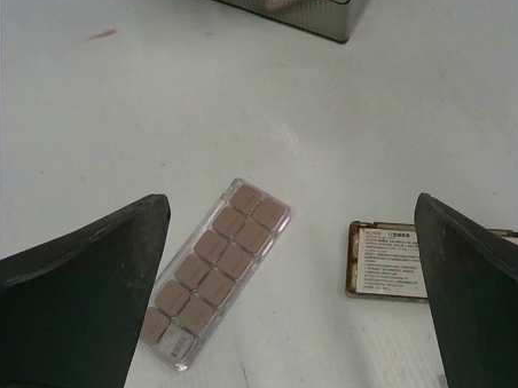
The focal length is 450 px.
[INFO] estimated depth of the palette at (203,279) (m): 0.308
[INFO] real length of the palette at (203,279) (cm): 12.8
